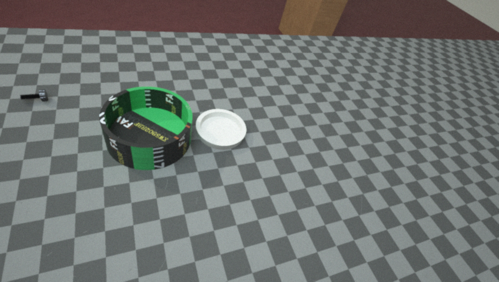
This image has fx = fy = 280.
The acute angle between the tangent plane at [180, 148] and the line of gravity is 0°.
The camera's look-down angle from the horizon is 47°.
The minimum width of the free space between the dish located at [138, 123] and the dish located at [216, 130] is 0.6 centimetres.
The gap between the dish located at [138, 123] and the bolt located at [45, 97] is 7.0 centimetres.
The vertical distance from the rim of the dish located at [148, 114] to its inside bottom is 2.6 centimetres.
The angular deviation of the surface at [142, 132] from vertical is 90°.
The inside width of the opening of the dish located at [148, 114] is 7.4 centimetres.
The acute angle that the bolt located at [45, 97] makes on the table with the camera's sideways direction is 22°.
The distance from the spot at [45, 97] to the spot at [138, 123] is 9.7 centimetres.
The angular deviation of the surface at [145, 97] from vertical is 0°.
